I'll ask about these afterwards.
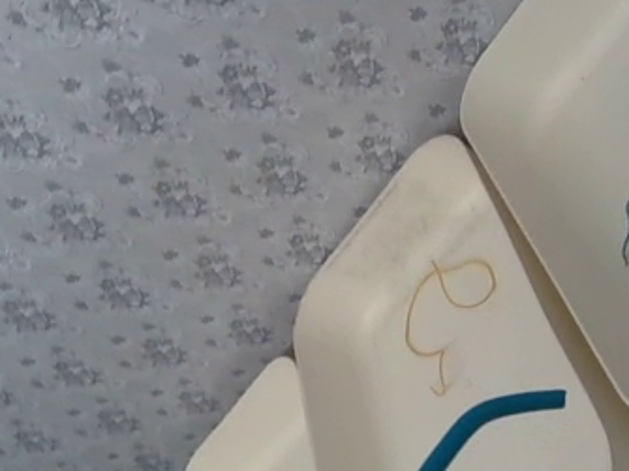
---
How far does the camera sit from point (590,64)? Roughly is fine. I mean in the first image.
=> 57cm.
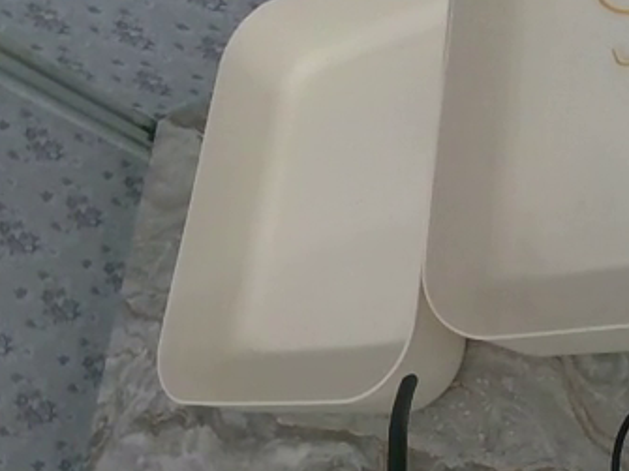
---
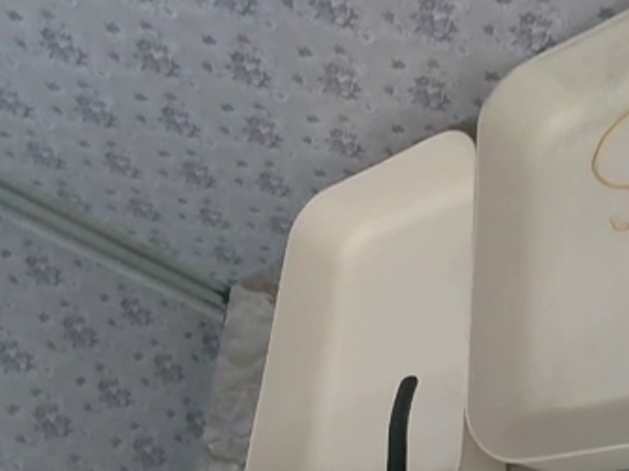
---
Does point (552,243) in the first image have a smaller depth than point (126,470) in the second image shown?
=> Yes.
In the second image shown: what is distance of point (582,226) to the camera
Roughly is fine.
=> 46cm.
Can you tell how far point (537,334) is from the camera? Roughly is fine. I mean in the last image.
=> 59cm.
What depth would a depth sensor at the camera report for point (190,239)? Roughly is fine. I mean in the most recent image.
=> 98cm.
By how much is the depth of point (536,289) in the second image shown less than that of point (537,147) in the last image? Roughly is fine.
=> 22cm.
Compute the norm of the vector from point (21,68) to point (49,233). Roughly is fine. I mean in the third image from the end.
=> 15cm.
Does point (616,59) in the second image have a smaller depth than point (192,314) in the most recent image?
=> Yes.
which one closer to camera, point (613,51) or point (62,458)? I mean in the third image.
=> Point (613,51).
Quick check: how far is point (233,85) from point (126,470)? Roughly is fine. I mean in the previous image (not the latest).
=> 37cm.
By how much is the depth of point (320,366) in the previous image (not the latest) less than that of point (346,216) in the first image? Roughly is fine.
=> 10cm.
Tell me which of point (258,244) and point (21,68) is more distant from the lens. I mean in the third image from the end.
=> Point (258,244).
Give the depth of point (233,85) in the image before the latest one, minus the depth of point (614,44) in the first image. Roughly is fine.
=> 13cm.
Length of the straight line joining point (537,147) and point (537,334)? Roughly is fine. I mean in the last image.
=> 19cm.
